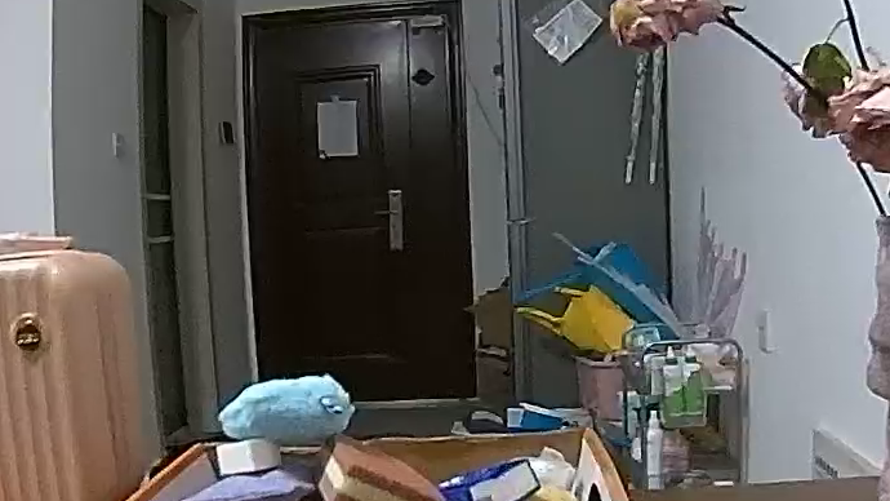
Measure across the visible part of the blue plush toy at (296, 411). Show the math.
True span: about 9.0 cm
Edges: (221, 411), (352, 411)
Span in the image = 352 - 221 = 131 px
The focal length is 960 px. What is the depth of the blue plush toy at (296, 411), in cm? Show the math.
Depth = focal length * true span / span in the image = 960 * 9.0 / 131 = 66.0 cm
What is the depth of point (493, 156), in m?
5.02
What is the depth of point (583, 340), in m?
2.93
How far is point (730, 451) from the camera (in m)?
2.39
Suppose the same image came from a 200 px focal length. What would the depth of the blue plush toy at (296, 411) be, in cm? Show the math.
Depth = focal length * true span / span in the image = 200 * 9.0 / 131 = 13.7 cm
